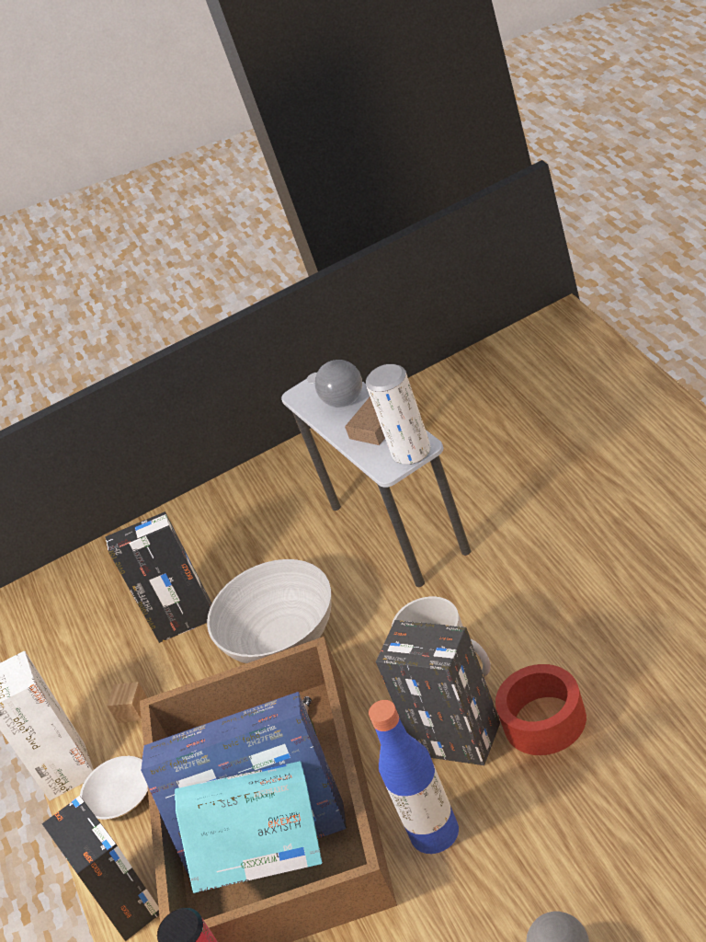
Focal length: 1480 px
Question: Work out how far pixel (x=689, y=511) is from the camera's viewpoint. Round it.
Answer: approx. 2.0m

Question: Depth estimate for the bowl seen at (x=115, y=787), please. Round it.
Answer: approx. 2.0m

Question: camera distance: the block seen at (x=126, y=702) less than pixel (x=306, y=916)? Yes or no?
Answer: no

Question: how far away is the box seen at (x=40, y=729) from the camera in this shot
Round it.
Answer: approx. 1.9m

